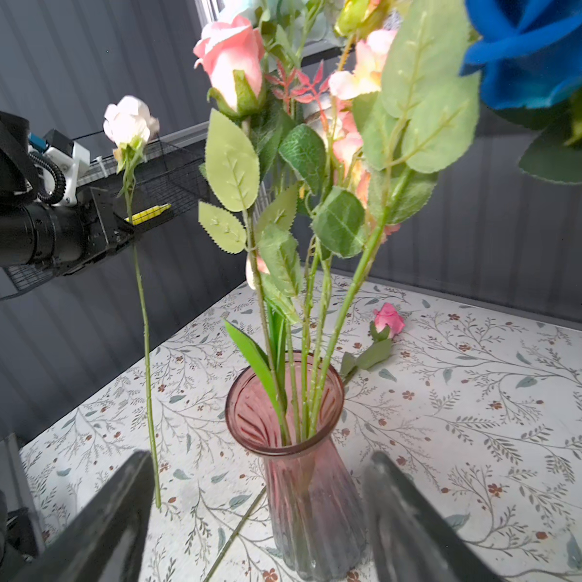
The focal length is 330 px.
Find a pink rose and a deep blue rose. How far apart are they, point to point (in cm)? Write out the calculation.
Pink rose: pixel (229, 49), depth ≈ 22.6 cm
Deep blue rose: pixel (552, 45), depth ≈ 9.7 cm
Gap in the image plane ≈ 13.8 cm
Depth gap = 22.6 − 9.7 = 12.9 cm
Straight-line distance = √(gap in the image plane² + depth gap²) = √(13.8² + 12.9²) = 18.9 cm
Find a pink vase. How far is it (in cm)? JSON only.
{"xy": [316, 510], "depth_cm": 28.4}
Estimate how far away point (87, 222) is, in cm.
35.1
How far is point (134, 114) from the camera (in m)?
0.433
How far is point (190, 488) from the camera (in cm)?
45.3
